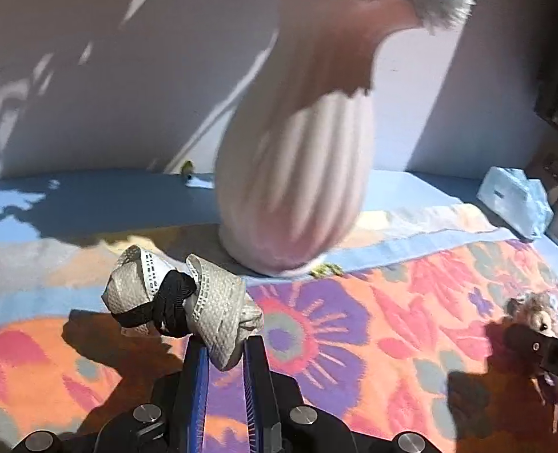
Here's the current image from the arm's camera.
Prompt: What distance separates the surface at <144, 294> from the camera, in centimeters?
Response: 11.2 cm

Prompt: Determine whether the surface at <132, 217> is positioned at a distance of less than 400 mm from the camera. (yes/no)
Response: yes

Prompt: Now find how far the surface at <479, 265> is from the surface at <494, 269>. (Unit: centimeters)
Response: 2.3 cm

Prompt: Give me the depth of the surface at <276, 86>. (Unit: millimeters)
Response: 160 mm

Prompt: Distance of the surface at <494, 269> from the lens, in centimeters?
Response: 29.0 cm

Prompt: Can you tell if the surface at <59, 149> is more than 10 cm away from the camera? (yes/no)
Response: yes

